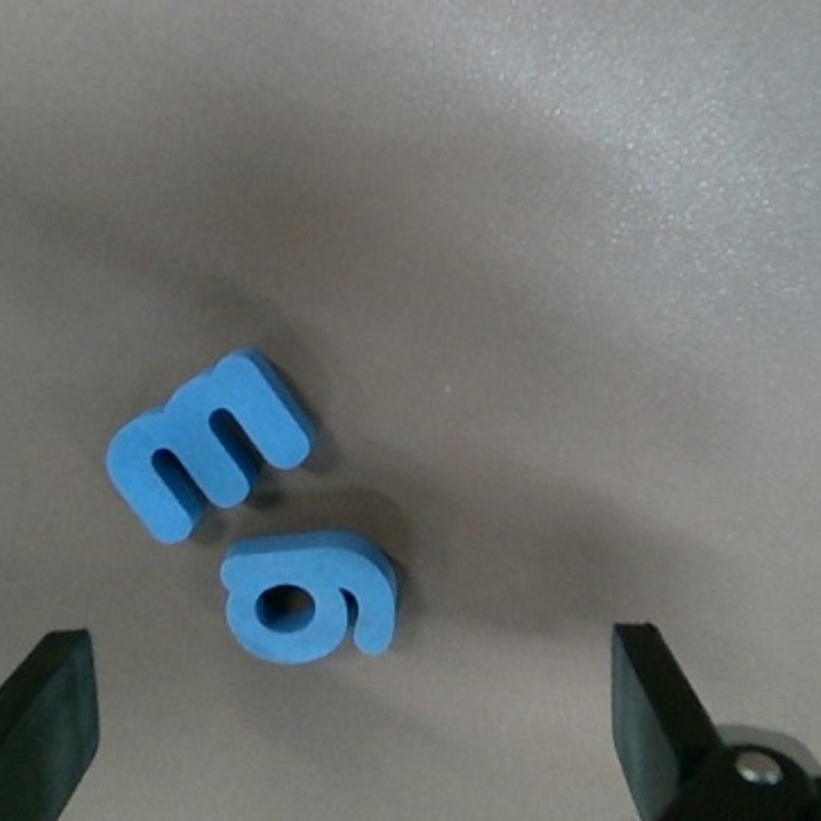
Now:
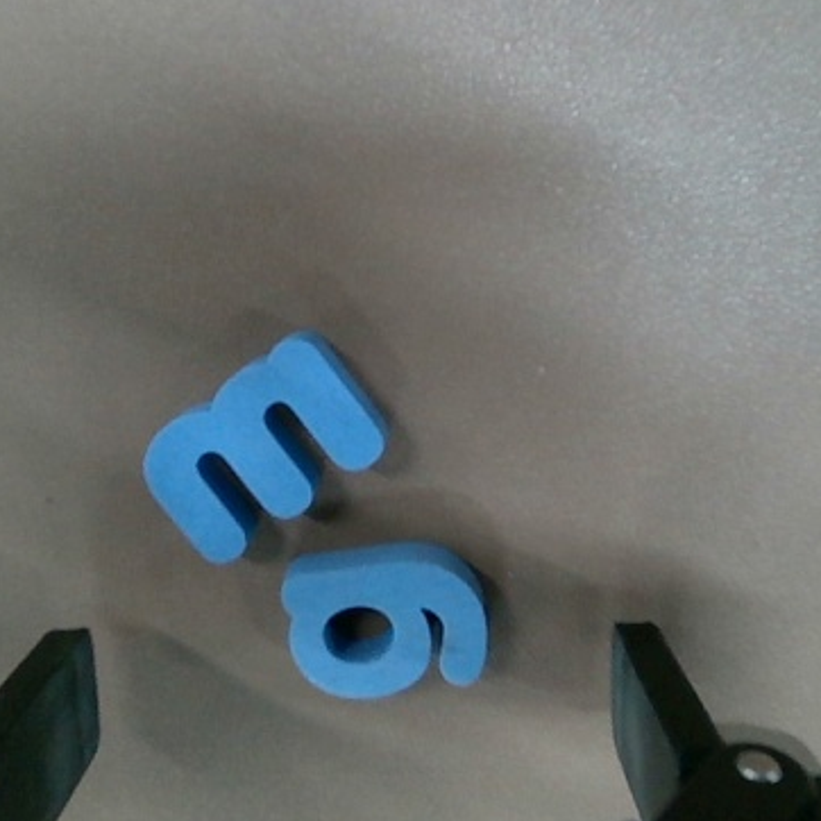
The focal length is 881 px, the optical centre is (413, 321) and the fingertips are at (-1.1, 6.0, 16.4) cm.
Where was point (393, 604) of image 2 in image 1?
[316, 584]
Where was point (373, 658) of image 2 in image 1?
[297, 629]
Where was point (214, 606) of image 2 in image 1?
[163, 580]
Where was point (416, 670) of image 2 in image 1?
[334, 640]
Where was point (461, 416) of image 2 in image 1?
[391, 417]
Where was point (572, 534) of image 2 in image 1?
[488, 520]
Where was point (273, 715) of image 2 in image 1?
[212, 675]
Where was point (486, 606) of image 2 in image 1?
[396, 588]
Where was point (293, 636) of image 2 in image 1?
[230, 608]
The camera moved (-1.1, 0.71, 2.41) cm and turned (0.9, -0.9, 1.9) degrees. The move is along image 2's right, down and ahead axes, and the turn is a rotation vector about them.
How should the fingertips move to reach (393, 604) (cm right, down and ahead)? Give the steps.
Match in image 1: (316, 584)
Lens distortion: small
Without the rotation = (316, 584) rotated by (-0.9, 0.9, -1.9) degrees = (339, 602)
Shift in x = 339 − 393 = -54 px
Pixels from centre = 339 − 413 = -74 px
Depth = (focal length × move right − pixels from centre × move ahead) / shift = (881 × (-1.1) − (-74) × 2.41) / (-54) = (-969.1 − (-178.34)) / (-54) = -790.76 / (-54) = 14.6 cm
Right of the camera = (x − centre x) × depth / focal length = (393 − 413) × 14.6 / 881 = -0.3 cm
Down from the camera = (y − centre y) × depth / focal length = (604 − 321) × 14.6 / 881 = 4.7 cm
Offset = (right, down, depth) − fingertips = (-0.3, 4.7, 14.6) − (-1.1, 6.0, 16.4) = (0.8, -1.3, -1.8) cm
Between the fingers? maybe
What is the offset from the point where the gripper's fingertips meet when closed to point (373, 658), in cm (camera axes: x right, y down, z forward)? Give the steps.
Match in image 1: (297, 629)
Lens distortion: small
Without the rotation = (297, 629) rotated by (-0.9, 0.9, -1.9) degrees = (321, 647)
Shift in x = 321 − 373 = -52 px
Pixels from centre = 321 − 413 = -92 px
Depth = (focal length × move right − pixels from centre × move ahead) / shift = (881 × (-1.1) − (-92) × 2.41) / (-52) = (-969.1 − (-221.72)) / (-52) = -747.38 / (-52) = 14.4 cm
Right of the camera = (x − centre x) × depth / focal length = (373 − 413) × 14.4 / 881 = -0.7 cm
Down from the camera = (y − centre y) × depth / focal length = (658 − 321) × 14.4 / 881 = 5.5 cm
Offset = (right, down, depth) − fingertips = (-0.7, 5.5, 14.4) − (-1.1, 6.0, 16.4) = (0.4, -0.5, -2.0) cm
Between the fingers? yes
